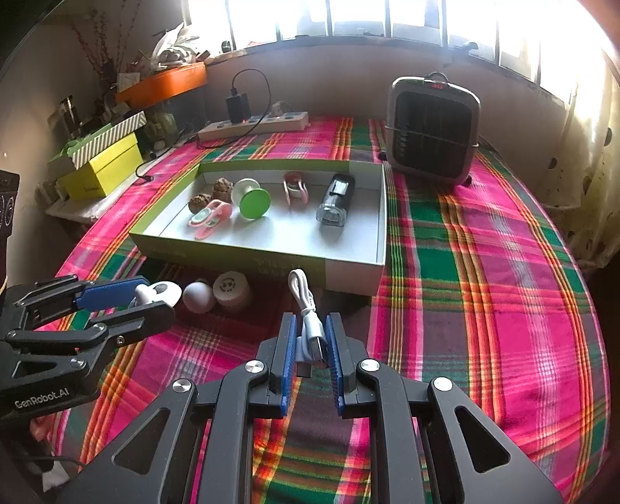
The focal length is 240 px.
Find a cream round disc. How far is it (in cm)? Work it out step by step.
Position in the image: (231, 289)
Edges: (225, 272), (239, 311)
Apparent span = sqrt((239 - 225)^2 + (311 - 272)^2) = 41 px
True span ≈ 3.0 cm
Depth = focal length * true span / apparent span = 240 * 3.0 / 41 = 17.6 cm
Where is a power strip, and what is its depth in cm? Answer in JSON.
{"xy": [279, 125], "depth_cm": 43.1}
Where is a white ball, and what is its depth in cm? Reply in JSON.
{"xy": [198, 297], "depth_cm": 15.8}
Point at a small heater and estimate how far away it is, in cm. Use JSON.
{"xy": [432, 128], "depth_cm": 21.7}
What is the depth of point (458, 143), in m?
0.210
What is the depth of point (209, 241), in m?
0.222
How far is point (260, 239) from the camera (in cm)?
21.8
